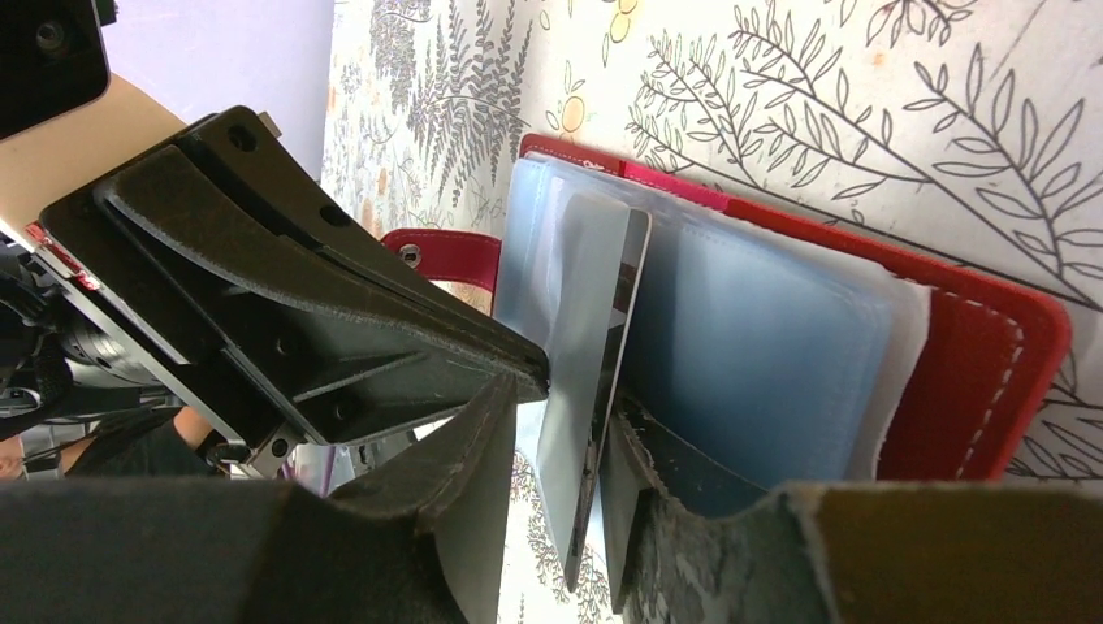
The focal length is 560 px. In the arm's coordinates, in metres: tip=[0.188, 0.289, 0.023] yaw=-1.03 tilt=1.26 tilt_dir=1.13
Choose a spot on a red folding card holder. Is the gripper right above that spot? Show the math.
Red folding card holder: pixel (1000, 334)
Going straight down, the gripper lands at: (562, 387)
Offset right in the picture ≈ 0.095 m
Offset up in the picture ≈ 0.013 m
Picture right, in the arm's axes = (cos(yaw), sin(yaw)) = (cos(-1.03), sin(-1.03)) = (0.515, -0.857)
Picture up, in the arm's axes = (-sin(yaw), cos(yaw)) = (0.857, 0.515)
Move = offset right × picture right + offset up × picture up = 0.095 × (0.515, -0.857) + 0.013 × (0.857, 0.515) = (0.060, -0.075) m
Target = tip + move = (0.188, 0.289) + (0.060, -0.075) = (0.248, 0.214) m
Distance to move = √(0.060² + (-0.075)²) = 0.096 m
Lined up (within 0.02 m)? 0.096 ≥ 0.02, so no
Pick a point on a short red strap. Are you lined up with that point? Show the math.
Short red strap: pixel (453, 256)
Going straight down, the gripper lands at: (562, 387)
Offset right in the picture ≈ -0.070 m
Offset up in the picture ≈ 0.044 m
Picture right, in the arm's axes = (cos(yaw), sin(yaw)) = (cos(-1.03), sin(-1.03)) = (0.515, -0.857)
Picture up, in the arm's axes = (-sin(yaw), cos(yaw)) = (0.857, 0.515)
Move = offset right × picture right + offset up × picture up = -0.070 × (0.515, -0.857) + 0.044 × (0.857, 0.515) = (0.002, 0.083) m
Target = tip + move = (0.188, 0.289) + (0.002, 0.083) = (0.190, 0.372) m
Distance to move = √(0.002² + 0.083²) = 0.083 m
Lined up (within 0.02 m)? 0.083 ≥ 0.02, so no
